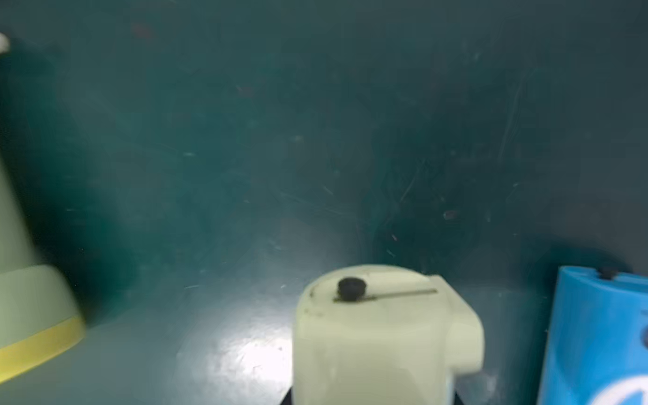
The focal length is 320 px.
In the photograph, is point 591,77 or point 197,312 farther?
point 197,312

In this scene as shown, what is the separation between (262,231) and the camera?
0.131m

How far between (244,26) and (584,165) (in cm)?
13.0

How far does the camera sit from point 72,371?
162 mm

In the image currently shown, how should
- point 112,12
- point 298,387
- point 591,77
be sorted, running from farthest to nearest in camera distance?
point 112,12, point 591,77, point 298,387

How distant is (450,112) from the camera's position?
0.109 m

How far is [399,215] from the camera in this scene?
0.386 ft

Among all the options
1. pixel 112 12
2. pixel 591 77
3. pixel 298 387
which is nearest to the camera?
pixel 298 387

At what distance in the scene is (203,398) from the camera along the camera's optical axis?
14.8 centimetres

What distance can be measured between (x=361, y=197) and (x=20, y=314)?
0.130 m

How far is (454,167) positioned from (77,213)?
0.158 m

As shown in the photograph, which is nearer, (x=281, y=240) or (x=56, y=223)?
(x=281, y=240)

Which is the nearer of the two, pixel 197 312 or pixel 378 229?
pixel 378 229

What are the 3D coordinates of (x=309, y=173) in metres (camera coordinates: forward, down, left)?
(0.124, -0.010, 0.005)

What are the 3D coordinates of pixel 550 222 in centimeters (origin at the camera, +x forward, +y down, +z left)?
(10.5, 0.7, -8.2)

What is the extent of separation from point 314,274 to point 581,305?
0.093 meters

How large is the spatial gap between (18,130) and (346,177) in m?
0.138

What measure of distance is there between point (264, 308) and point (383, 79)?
0.097m

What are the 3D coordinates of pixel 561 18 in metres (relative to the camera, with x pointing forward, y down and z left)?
(0.098, -0.056, -0.078)

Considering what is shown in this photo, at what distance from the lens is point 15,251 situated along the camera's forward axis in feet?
0.451

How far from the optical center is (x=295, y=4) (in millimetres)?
117

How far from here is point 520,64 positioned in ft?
0.337

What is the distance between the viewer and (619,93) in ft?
0.316
